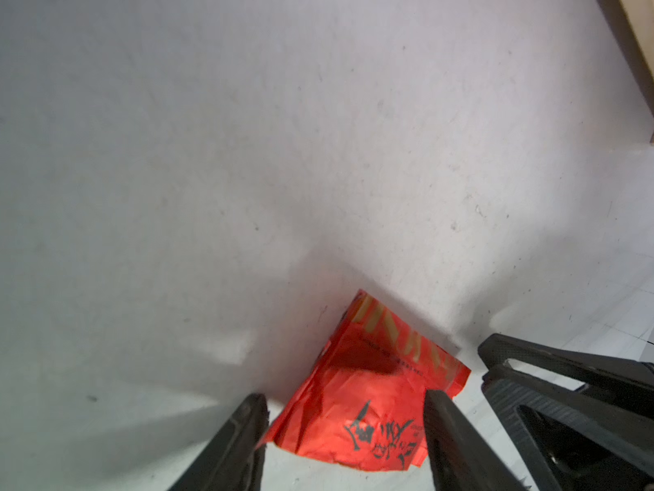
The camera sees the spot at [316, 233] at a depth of 9cm.
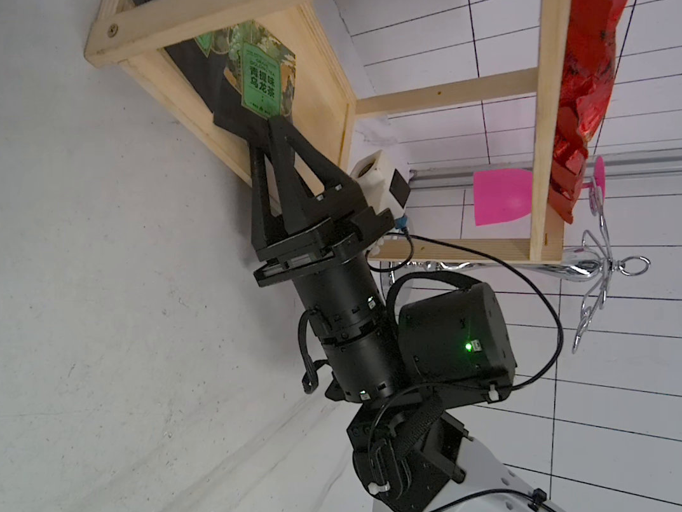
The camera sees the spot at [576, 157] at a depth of 32cm.
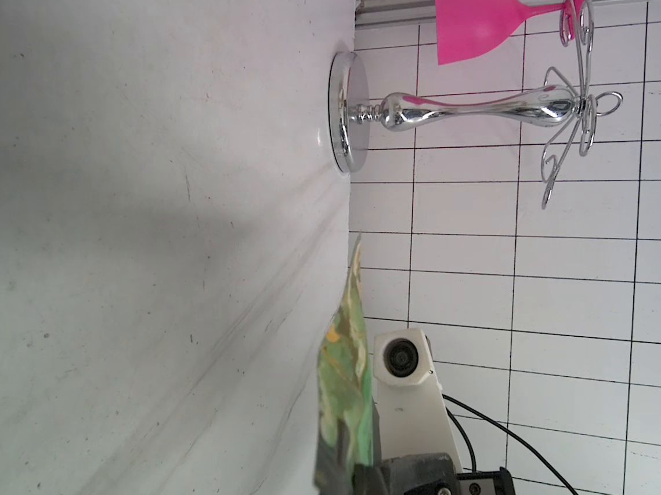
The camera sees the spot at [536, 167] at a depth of 60cm.
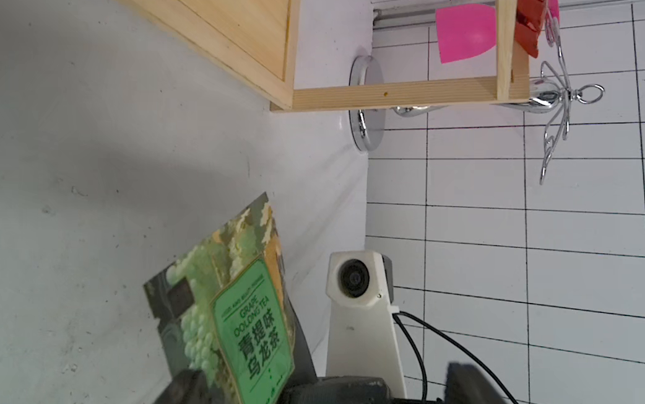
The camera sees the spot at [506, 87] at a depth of 30cm.
